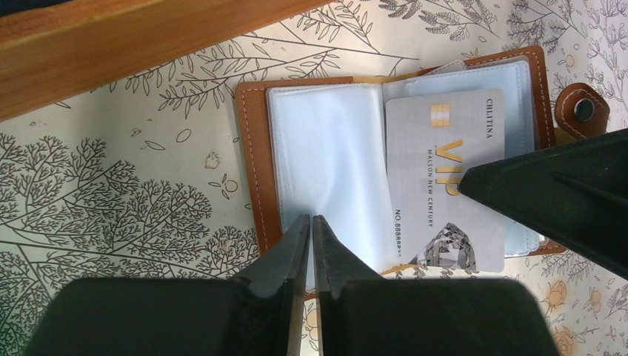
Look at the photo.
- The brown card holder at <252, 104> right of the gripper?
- no
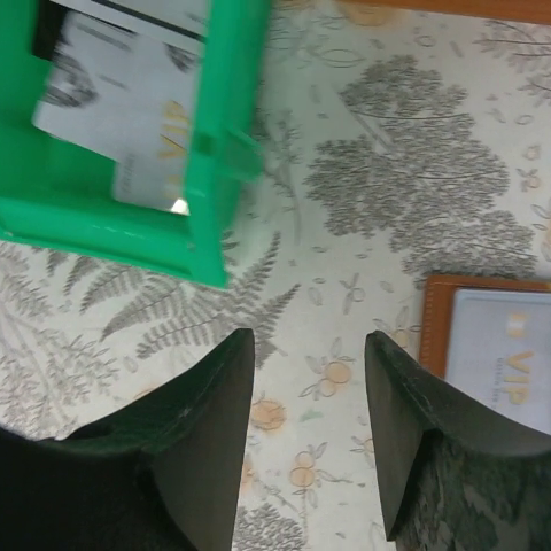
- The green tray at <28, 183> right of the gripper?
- no
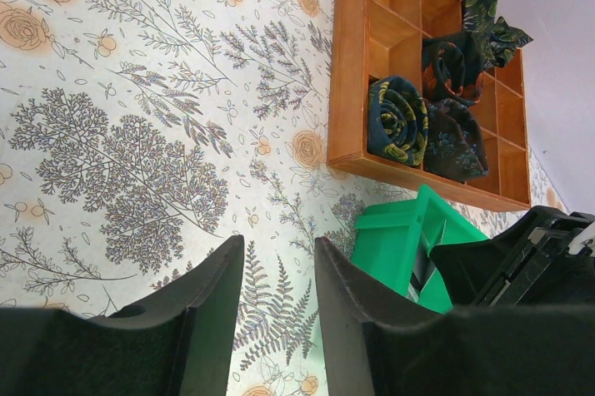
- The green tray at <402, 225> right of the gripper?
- yes
